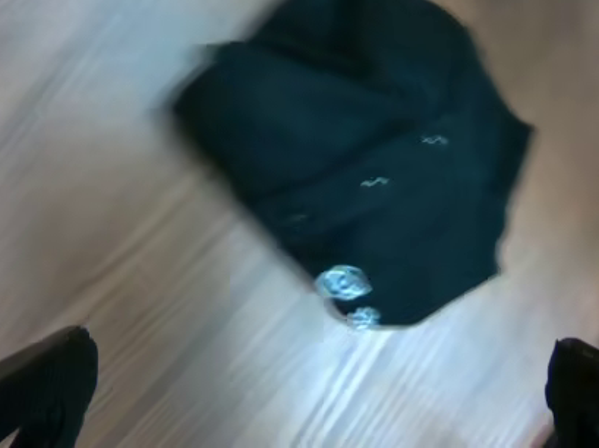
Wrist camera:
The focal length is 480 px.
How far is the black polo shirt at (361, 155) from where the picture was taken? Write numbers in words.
twenty-five centimetres
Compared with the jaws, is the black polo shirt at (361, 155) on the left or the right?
right
